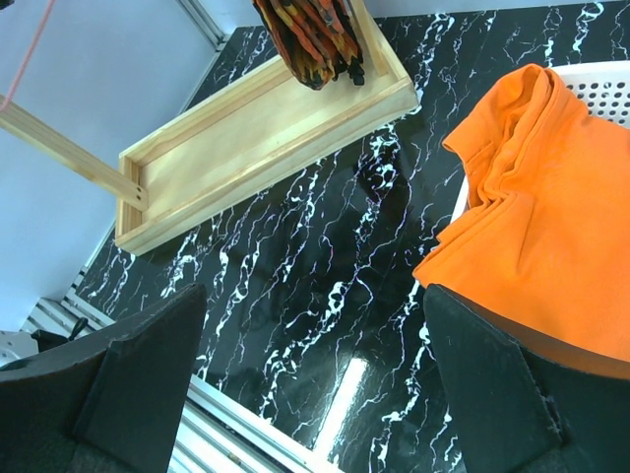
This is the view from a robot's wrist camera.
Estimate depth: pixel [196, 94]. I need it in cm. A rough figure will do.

It's 87 centimeters away.

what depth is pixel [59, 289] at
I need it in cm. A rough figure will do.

Roughly 81 centimeters.

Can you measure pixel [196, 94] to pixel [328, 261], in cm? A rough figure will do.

About 57 centimeters.

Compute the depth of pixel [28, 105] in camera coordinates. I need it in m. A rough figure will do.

Its depth is about 0.70 meters.

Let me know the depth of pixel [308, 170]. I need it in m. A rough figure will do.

That's 0.63 meters.

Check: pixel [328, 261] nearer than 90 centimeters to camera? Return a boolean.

True

